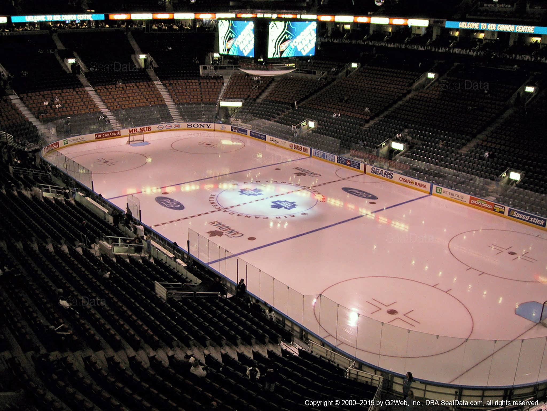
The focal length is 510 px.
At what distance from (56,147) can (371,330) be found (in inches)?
1061

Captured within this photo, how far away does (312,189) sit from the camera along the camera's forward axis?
26.8m

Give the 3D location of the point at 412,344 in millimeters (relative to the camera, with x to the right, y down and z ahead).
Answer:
(3208, 3202, 11844)

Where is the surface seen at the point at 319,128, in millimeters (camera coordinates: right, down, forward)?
(3128, -5195, 34844)

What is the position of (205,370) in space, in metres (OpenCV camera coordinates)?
(-1.45, 3.50, 10.90)

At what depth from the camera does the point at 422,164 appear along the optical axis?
90.5 ft

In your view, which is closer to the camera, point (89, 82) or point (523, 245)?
point (523, 245)

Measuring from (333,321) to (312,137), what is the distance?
21505 mm

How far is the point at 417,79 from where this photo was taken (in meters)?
36.1

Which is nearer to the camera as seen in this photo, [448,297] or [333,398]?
[333,398]

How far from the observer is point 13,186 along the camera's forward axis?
22.2 m

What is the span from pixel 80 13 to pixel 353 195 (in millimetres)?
30425

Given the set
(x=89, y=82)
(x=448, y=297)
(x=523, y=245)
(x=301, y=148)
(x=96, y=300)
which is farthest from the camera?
(x=89, y=82)

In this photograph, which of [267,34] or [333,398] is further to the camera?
[267,34]

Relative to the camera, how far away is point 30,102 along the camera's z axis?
1422 inches

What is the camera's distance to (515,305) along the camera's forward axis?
1598cm

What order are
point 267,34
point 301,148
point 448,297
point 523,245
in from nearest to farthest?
point 448,297 → point 523,245 → point 267,34 → point 301,148

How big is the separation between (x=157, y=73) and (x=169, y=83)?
1.95 m

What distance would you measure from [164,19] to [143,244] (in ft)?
119

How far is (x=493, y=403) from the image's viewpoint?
37.4 ft

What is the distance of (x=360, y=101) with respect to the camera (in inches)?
1435

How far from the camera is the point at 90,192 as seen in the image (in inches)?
936

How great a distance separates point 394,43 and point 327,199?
2085cm
